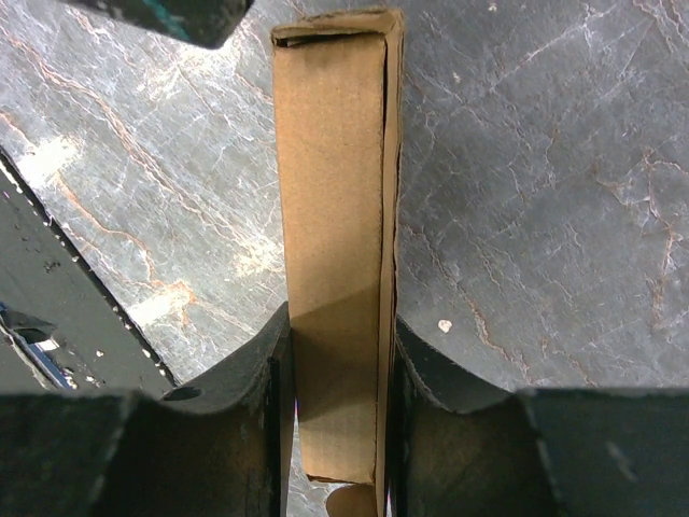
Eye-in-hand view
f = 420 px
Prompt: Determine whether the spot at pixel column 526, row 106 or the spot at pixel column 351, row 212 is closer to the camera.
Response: spot at pixel column 351, row 212

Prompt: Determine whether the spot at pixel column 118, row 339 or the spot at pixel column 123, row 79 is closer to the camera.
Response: spot at pixel column 123, row 79

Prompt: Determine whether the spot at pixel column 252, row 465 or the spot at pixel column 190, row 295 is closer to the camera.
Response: spot at pixel column 252, row 465

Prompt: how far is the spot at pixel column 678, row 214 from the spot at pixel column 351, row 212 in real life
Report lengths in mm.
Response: 160

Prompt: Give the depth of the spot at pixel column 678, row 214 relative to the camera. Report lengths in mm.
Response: 175

